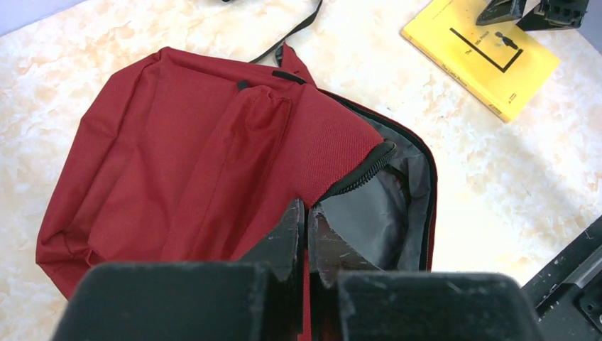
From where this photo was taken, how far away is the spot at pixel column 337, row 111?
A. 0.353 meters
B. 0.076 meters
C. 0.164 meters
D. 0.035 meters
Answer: C. 0.164 meters
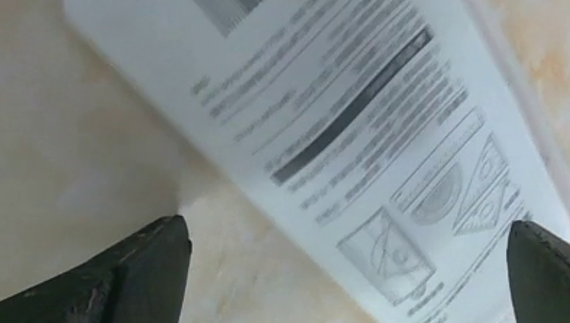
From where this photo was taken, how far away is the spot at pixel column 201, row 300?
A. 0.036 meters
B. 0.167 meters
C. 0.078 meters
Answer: B. 0.167 meters
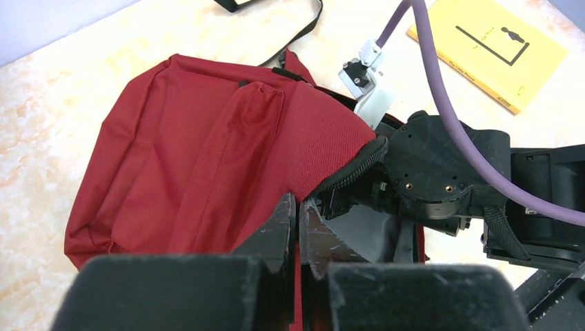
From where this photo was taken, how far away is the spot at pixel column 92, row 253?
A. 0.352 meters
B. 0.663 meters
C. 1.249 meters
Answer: A. 0.352 meters
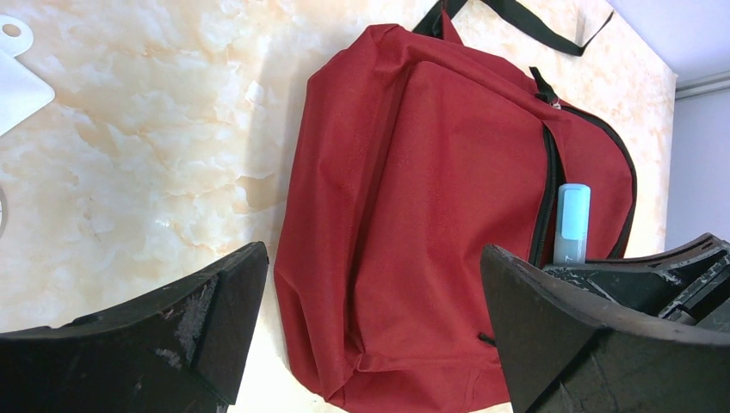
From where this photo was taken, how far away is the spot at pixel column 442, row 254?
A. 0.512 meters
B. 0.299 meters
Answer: B. 0.299 meters
